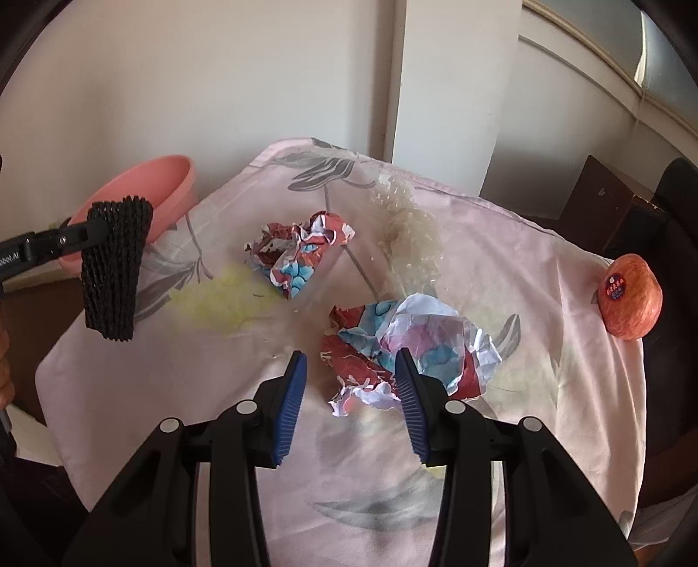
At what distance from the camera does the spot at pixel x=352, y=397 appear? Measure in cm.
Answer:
14.6 centimeters.
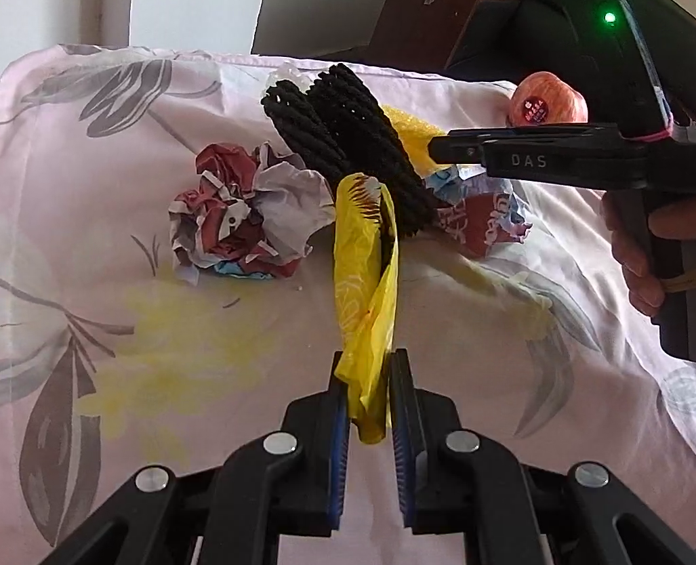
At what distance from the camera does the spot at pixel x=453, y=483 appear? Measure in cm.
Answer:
7.3 centimeters.
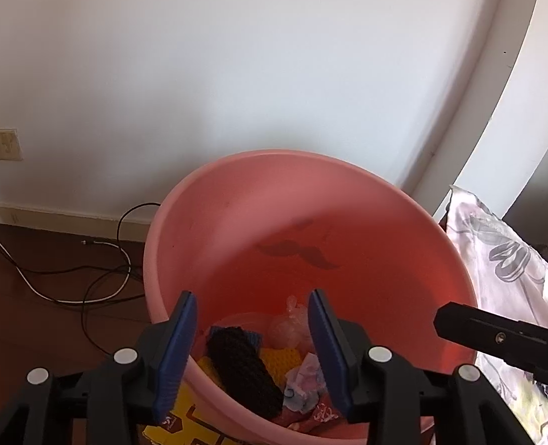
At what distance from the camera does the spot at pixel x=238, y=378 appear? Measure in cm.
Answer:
24.5 centimeters.
